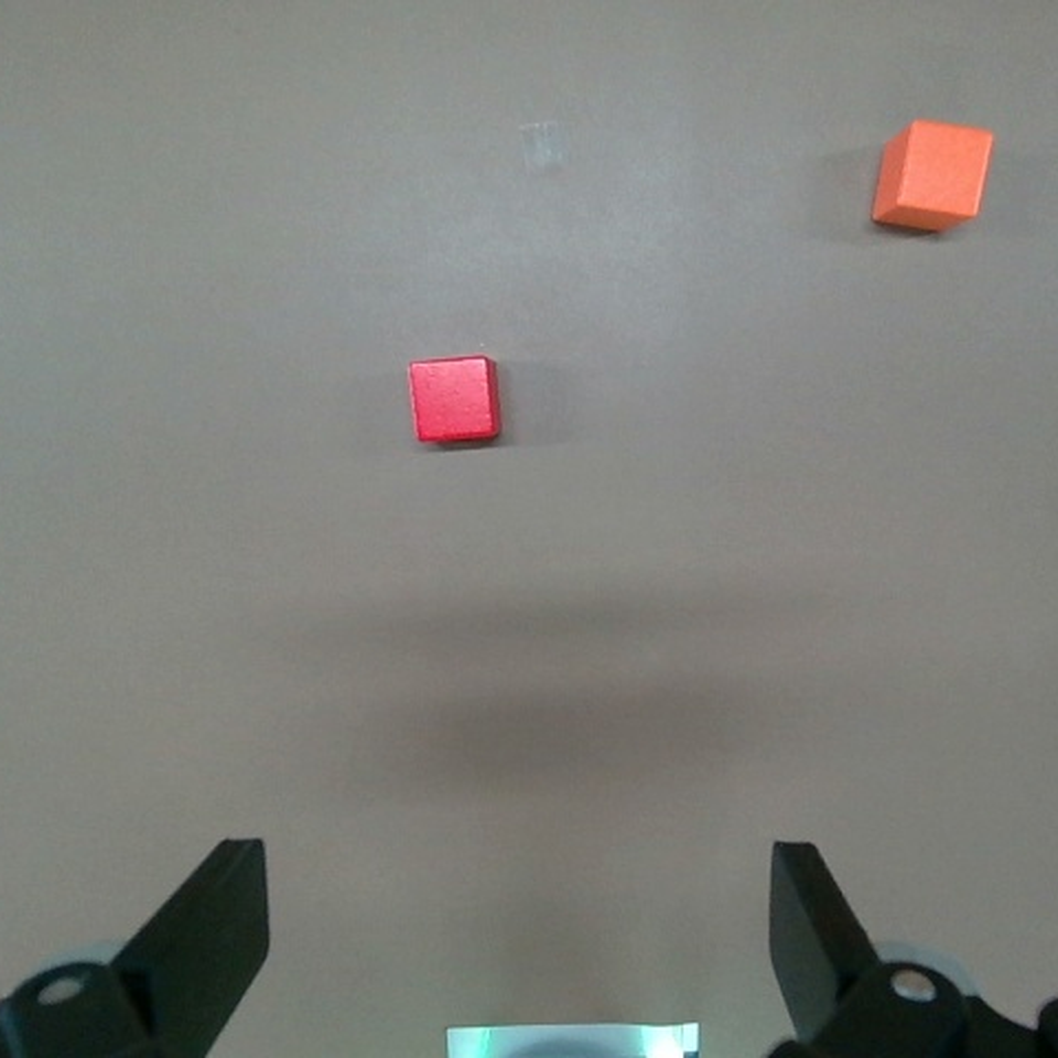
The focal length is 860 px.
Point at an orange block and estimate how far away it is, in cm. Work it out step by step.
Position in the image: (933, 159)
Opposite edges: (882, 167), (984, 185)
Apparent size = √((984 − 882)² + (185 − 167)²) = 104 px
Actual size ≈ 6.0 cm
Depth = focal length × actual size / apparent size = 860 × 6.0 / 104 = 49.6 cm
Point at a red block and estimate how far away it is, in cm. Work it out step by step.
Position in the image: (452, 391)
Opposite edges: (413, 403), (497, 396)
Apparent size = √((497 − 413)² + (403 − 396)²) = 84 px
Actual size ≈ 5.2 cm
Depth = focal length × actual size / apparent size = 860 × 5.2 / 84 = 53.2 cm
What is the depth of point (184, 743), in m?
0.61
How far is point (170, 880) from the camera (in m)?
0.63
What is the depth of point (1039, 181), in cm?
54.5
